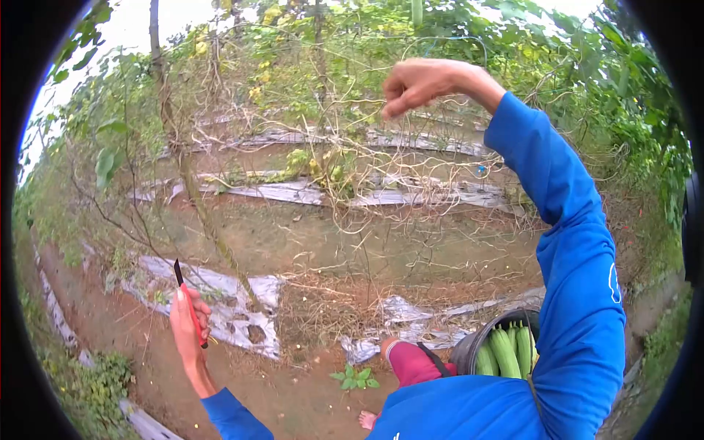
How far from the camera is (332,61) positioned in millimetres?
1426

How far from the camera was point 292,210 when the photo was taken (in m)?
2.17

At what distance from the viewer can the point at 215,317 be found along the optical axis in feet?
4.03

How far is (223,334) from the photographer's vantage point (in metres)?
1.20

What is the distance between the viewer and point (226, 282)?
4.670 feet

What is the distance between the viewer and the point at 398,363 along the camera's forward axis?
2.124 feet

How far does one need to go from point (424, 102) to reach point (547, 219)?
8.94 inches

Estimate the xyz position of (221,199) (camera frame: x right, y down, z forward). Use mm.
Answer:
(-1500, -337, 2159)

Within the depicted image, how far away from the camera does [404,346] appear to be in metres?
0.71

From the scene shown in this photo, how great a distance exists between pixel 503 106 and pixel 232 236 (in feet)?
7.33

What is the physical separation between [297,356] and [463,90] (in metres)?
1.48

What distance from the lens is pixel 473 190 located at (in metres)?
2.46

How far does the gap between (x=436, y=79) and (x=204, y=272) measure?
197.7 centimetres

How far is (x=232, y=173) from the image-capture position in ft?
7.10

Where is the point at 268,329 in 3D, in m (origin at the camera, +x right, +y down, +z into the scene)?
(-0.572, 0.644, 1.275)

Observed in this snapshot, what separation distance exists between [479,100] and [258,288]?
159.5cm

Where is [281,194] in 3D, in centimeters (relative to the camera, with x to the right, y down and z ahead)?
(-79.0, -37.1, 226.3)
